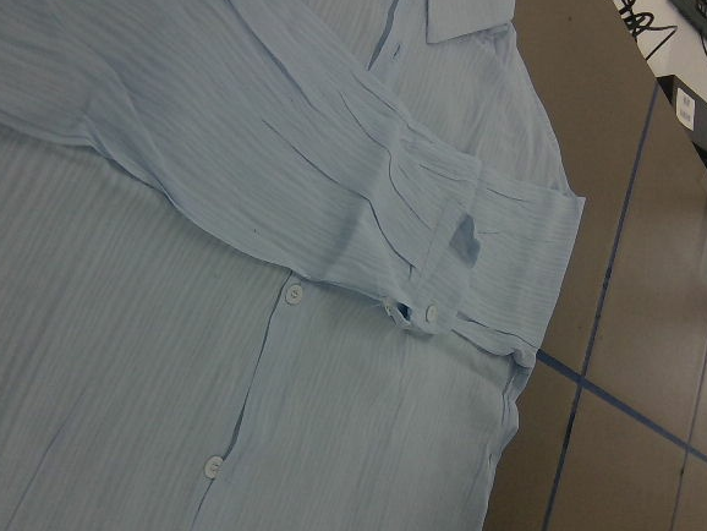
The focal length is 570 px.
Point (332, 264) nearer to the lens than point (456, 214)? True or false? True.
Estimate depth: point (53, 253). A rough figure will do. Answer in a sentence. It's 268 mm away.
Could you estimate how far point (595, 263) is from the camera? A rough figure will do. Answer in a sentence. It's roughly 640 mm from the lens.
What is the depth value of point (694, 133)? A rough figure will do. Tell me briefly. About 930 mm from the camera.
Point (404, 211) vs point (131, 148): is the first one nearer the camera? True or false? False.
